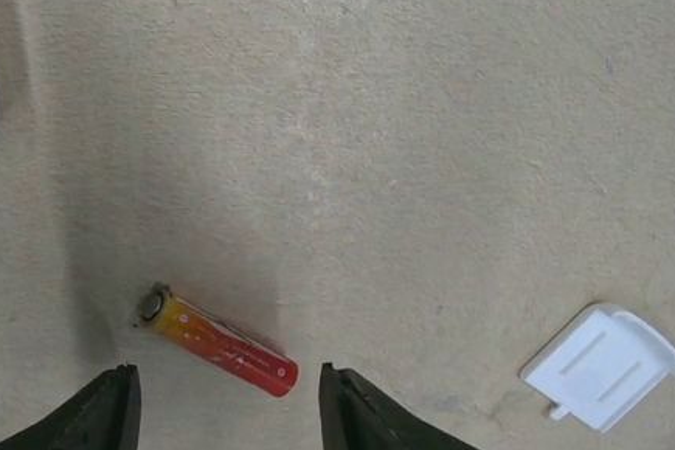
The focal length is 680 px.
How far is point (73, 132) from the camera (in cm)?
13.3
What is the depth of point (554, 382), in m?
0.20
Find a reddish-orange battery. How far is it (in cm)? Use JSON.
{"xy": [186, 326], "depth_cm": 15.0}
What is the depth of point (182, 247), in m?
0.15
